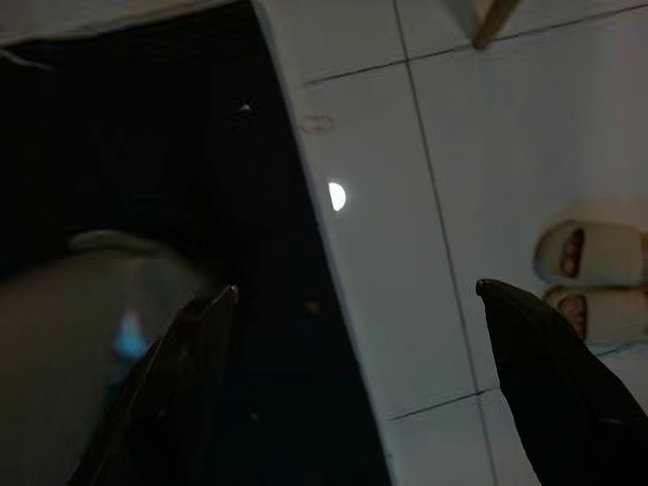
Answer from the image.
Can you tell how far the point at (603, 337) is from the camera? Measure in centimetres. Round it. Looks like 67 centimetres.
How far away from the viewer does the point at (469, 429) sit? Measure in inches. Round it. I'd say 28 inches.
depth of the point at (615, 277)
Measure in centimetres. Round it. It's roughly 68 centimetres from the lens.
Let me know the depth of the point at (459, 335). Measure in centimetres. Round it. Estimated at 70 centimetres.
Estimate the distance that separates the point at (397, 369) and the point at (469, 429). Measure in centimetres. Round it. Around 17 centimetres.
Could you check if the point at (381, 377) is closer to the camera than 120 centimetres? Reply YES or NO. YES
